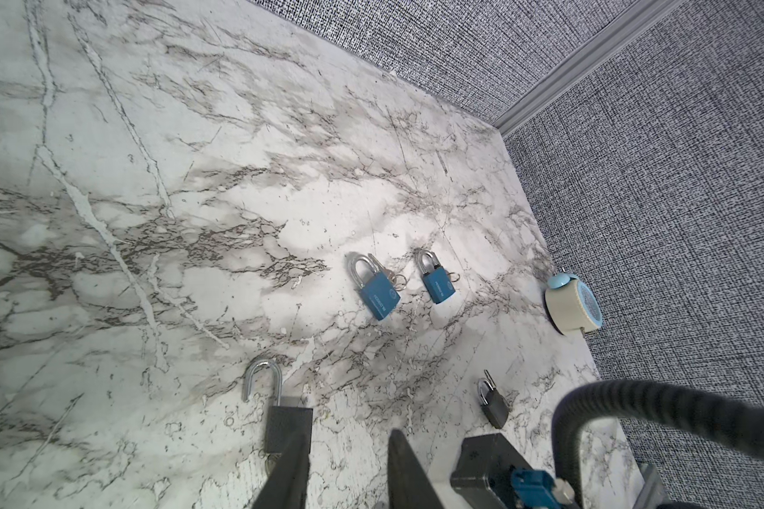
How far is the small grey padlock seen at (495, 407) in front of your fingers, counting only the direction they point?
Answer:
About 17.9 cm.
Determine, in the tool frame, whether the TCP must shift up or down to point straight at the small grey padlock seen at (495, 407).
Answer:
Down.
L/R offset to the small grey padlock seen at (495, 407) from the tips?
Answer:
Right 17.2 cm.
